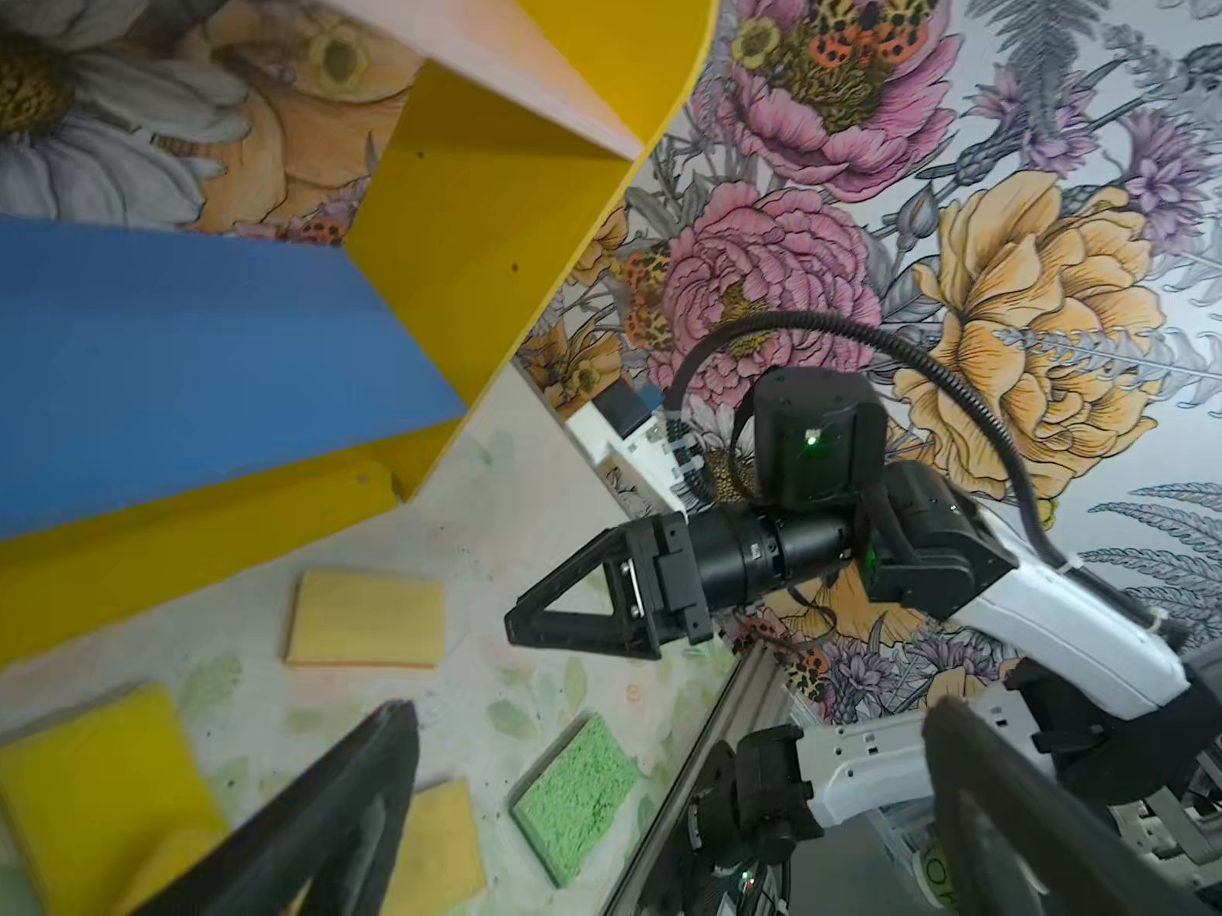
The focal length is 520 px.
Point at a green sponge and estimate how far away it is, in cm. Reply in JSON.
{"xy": [571, 802], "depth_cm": 45.2}
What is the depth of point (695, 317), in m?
0.791
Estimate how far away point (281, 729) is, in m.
0.367
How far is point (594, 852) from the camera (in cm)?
45.2
